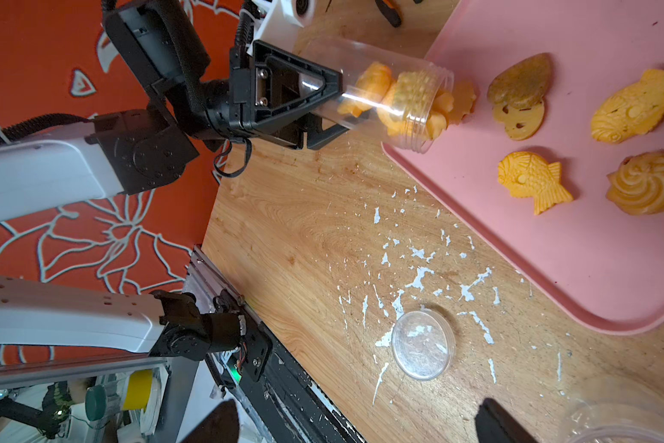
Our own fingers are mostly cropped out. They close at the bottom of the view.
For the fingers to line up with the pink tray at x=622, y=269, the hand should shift 19.1 cm to the right.
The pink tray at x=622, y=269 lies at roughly 20.9 cm from the camera.
